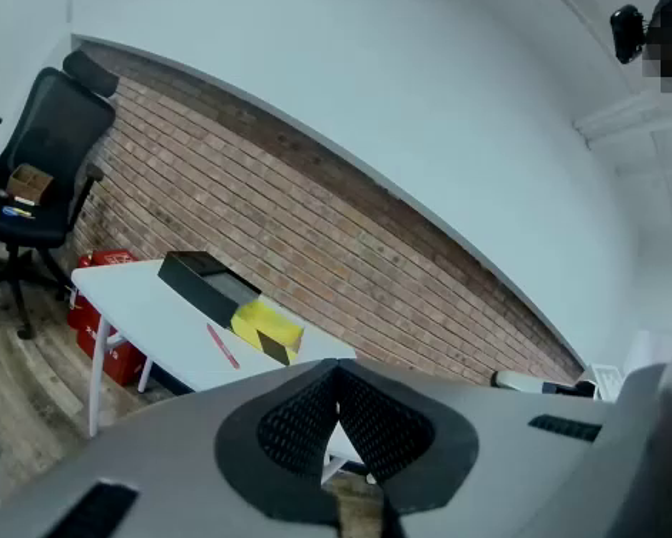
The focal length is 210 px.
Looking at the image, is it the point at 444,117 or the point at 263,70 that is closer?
the point at 263,70

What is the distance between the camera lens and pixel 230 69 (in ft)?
2.074

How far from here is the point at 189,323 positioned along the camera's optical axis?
44.0 cm

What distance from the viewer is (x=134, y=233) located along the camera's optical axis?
0.802m

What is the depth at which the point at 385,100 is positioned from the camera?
71.4 cm

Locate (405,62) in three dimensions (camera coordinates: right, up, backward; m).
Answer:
(0.314, 0.910, -0.689)

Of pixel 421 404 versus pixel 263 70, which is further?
pixel 263 70

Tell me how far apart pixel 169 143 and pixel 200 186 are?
0.303 meters

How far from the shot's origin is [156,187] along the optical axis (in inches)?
31.10

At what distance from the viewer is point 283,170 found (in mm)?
851

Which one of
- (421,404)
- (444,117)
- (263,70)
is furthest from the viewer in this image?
(444,117)

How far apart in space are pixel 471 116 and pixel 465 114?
0.033 meters

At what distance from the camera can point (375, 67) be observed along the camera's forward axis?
68.6cm

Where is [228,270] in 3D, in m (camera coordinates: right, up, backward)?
(-0.367, -0.008, -0.694)

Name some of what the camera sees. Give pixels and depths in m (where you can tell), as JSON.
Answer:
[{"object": "black box", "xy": [201, 278], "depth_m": 0.501}, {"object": "pen", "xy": [221, 346], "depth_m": 0.449}, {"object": "yellow box", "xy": [268, 330]}]

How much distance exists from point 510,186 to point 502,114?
376mm

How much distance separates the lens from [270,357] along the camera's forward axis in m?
0.533

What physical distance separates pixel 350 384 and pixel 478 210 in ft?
3.251
